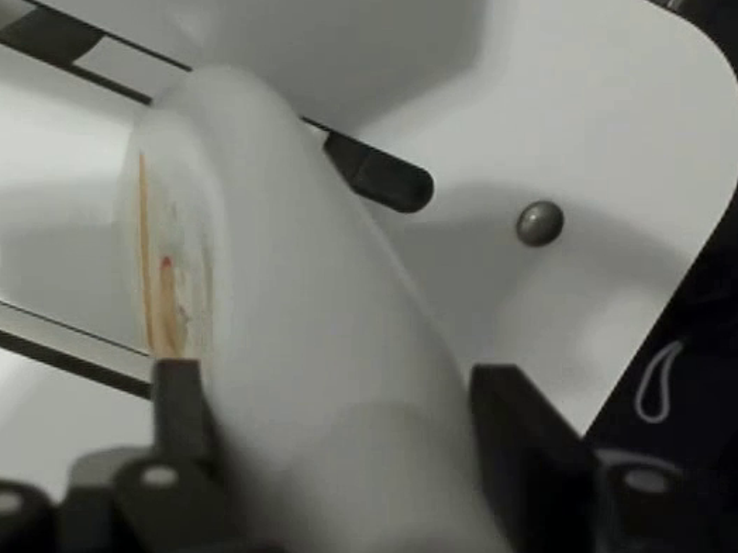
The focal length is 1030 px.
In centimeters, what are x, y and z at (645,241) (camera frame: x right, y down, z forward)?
(8.7, -1.1, 35.9)

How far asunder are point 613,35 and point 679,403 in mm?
751

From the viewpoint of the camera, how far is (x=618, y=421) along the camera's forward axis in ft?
3.344

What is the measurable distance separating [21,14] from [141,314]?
9.4cm

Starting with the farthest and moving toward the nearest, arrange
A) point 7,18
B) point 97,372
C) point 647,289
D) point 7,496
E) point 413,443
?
point 647,289
point 97,372
point 7,18
point 413,443
point 7,496

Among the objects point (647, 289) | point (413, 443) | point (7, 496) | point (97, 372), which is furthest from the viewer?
point (647, 289)

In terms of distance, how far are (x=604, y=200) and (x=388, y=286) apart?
0.193 m

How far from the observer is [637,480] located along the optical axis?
134 millimetres

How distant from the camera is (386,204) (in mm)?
330

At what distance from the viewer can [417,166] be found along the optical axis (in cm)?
33.0

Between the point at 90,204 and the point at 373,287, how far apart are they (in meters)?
0.159

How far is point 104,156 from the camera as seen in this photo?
11.74 inches

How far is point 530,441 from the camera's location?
0.148 metres

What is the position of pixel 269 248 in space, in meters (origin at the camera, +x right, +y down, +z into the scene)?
(-0.017, -0.005, 0.173)

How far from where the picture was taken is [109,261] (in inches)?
12.18

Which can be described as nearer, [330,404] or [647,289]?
[330,404]

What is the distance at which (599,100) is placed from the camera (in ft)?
1.106

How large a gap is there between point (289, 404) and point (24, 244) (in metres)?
0.184

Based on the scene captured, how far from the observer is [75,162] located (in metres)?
0.296

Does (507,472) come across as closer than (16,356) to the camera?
Yes

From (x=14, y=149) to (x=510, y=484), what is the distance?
0.195 meters

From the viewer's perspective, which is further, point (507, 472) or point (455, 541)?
point (507, 472)

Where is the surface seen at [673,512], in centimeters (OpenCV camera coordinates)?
(3.5, 2.8, 12.8)
